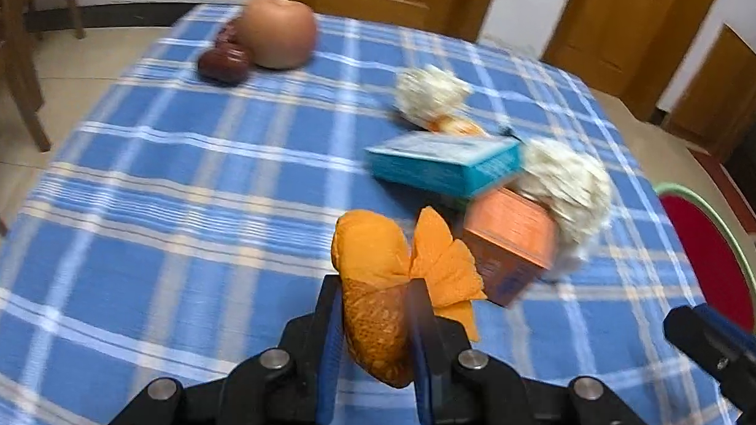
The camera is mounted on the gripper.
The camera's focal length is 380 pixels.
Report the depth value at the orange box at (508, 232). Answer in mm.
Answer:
185 mm, roughly.
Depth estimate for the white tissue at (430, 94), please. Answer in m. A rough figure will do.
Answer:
I'd say 0.27 m.
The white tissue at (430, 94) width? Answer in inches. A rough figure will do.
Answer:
I'd estimate 2 in.
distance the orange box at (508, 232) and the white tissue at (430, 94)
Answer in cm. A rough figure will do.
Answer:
It's about 13 cm.
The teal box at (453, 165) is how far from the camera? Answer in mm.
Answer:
It's 187 mm away.
